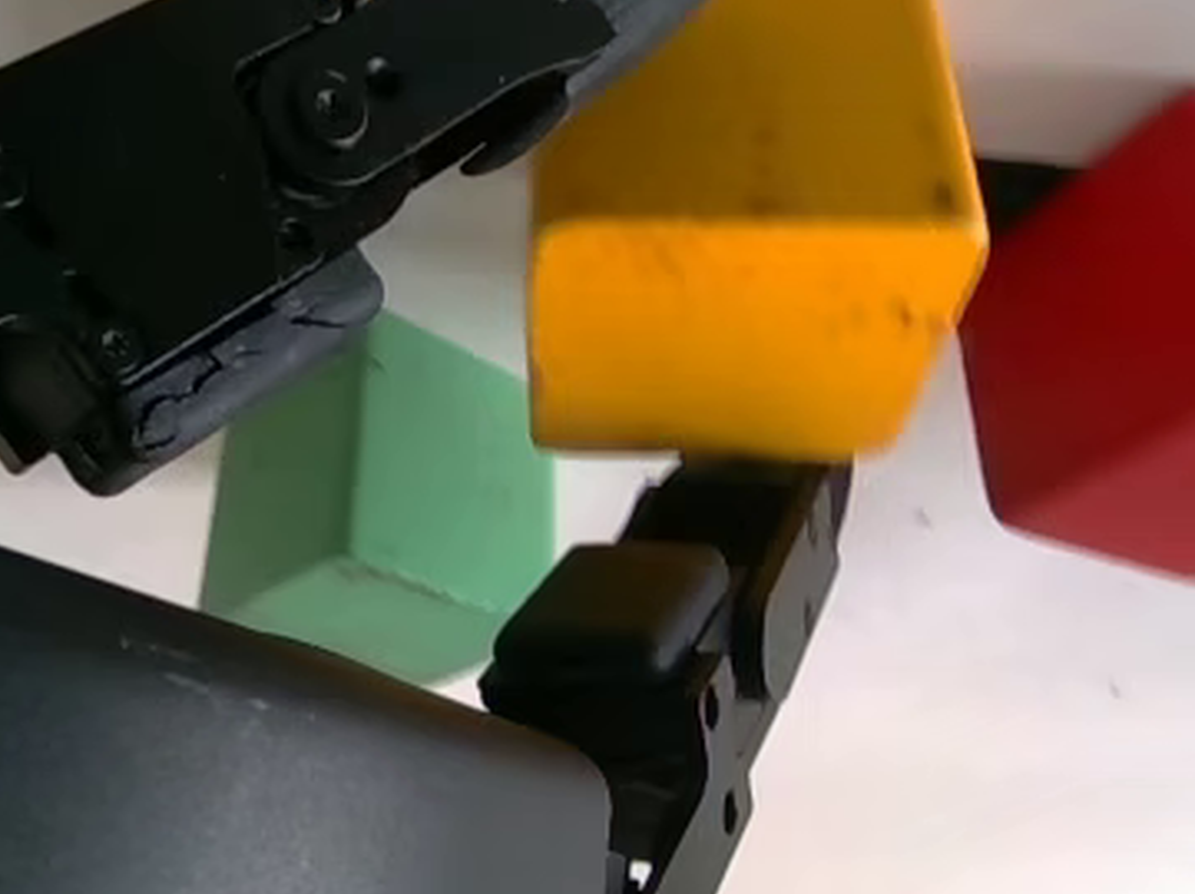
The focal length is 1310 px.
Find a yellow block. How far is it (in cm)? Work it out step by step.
Location: (756, 187)
Opposite edges: (534, 178), (981, 194)
Span in pixels = √((981 − 534)² + (194 − 178)²) = 447 px
Actual span ≈ 4.8 cm
Distance from the camera = focal length × actual span / span in pixels = 1310 × 4.8 / 447 = 14.1 cm
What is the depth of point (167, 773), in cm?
6.5
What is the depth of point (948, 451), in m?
0.26
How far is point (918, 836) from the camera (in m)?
0.51
